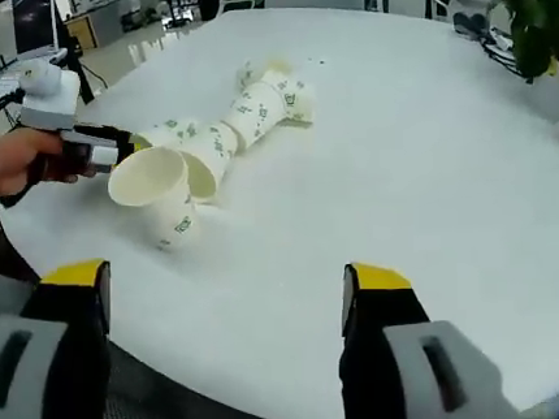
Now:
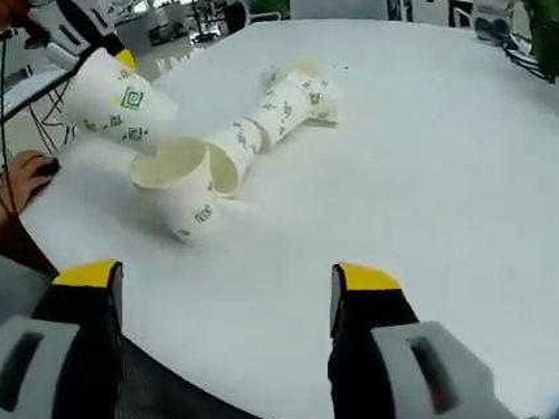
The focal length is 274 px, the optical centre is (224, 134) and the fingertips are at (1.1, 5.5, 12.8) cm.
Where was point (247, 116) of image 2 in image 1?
[223, 120]
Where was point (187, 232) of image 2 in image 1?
[168, 242]
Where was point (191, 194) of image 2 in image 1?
[170, 207]
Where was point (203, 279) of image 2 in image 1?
[186, 285]
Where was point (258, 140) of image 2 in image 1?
[234, 145]
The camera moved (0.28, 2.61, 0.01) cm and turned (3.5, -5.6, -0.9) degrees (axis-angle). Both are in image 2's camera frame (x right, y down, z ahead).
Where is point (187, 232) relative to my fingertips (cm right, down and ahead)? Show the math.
Same point in image 1: (168, 242)
Lens distortion: too large to triangulate
Depth by eye ≈ 25.5 cm
Right of the camera ≈ -3.6 cm
Down from the camera ≈ 9.5 cm
Offset = (right, down, depth) − fingertips = (-3.6, 9.5, 25.5) − (1.1, 5.5, 12.8) = (-4.7, 4.0, 12.7) cm
Between the fingers? no
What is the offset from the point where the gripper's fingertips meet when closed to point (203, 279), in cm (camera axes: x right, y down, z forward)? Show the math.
Same point in image 1: (186, 285)
Lens distortion: too large to triangulate
Depth by eye ≈ 22.6 cm
Right of the camera ≈ -2.0 cm
Down from the camera ≈ 13.2 cm
Offset = (right, down, depth) − fingertips = (-2.0, 13.2, 22.6) − (1.1, 5.5, 12.8) = (-3.1, 7.7, 9.8) cm
Between the fingers? no
